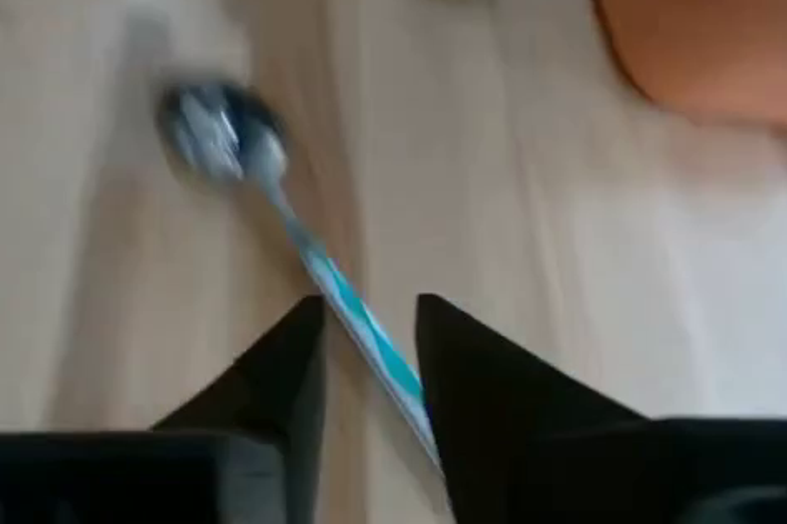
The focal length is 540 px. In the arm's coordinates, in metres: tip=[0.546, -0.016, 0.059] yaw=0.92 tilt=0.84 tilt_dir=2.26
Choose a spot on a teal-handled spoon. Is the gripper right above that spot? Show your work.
Teal-handled spoon: at (218, 123)
Going straight down, the gripper lands at: (310, 370)
Error right in the image ~ -0.034 m
Error up in the image ~ 0.077 m
Image right, in the arm's axes = (cos(yaw), sin(yaw)) = (cos(0.92), sin(0.92)) = (0.606, 0.796)
Image up, in the arm's axes = (-sin(yaw), cos(yaw)) = (-0.796, 0.606)
Move = error right * image right + error up * image up = -0.034 * (0.606, 0.796) + 0.077 * (-0.796, 0.606) = (-0.082, 0.020) m
Goal = tip + move = (0.546, -0.016) + (-0.082, 0.020) = (0.464, 0.004) m
Distance to move = sqrt((-0.082)**2 + 0.020**2) = 0.084 m
Lined up (within 0.02 m)? 0.084 >= 0.02, so no
